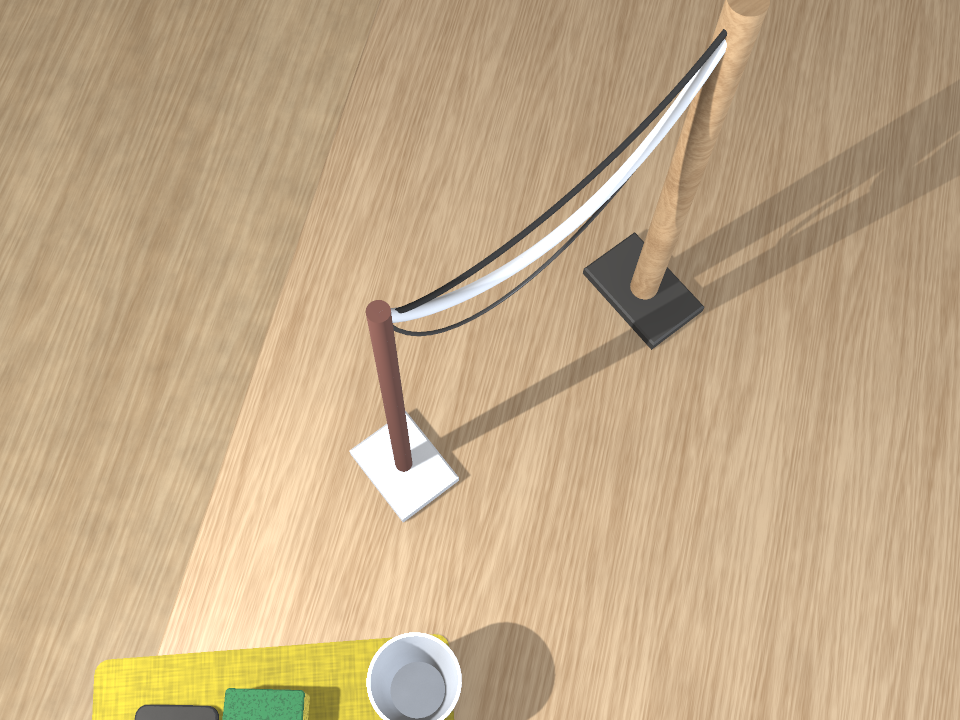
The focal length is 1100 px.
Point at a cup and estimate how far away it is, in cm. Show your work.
Position in the image: (414, 678)
Endpoints: (367, 676), (461, 676)
Apparent size = 461 - 367 = 94 px
Physical size: about 7.6 cm
Depth = focal length * physical size / apparent size = 1100 * 7.6 / 94 = 88.9 cm
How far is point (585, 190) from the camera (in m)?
1.139
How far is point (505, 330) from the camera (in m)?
1.080
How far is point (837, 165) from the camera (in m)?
1.155
